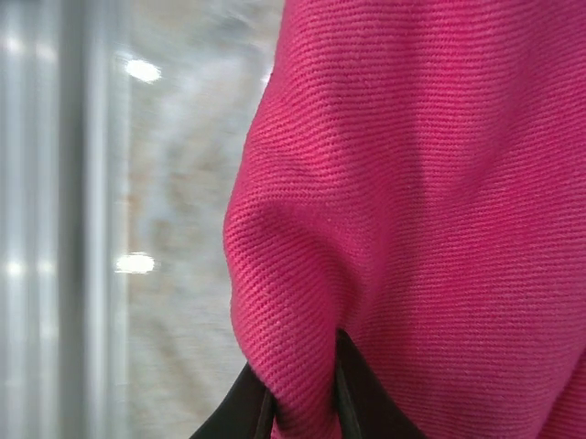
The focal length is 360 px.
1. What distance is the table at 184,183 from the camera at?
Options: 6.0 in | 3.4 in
6.0 in
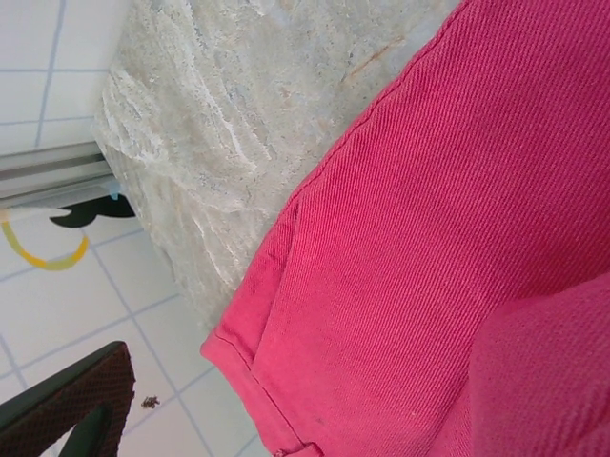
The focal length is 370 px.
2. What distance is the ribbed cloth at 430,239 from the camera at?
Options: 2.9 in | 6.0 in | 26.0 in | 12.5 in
6.0 in
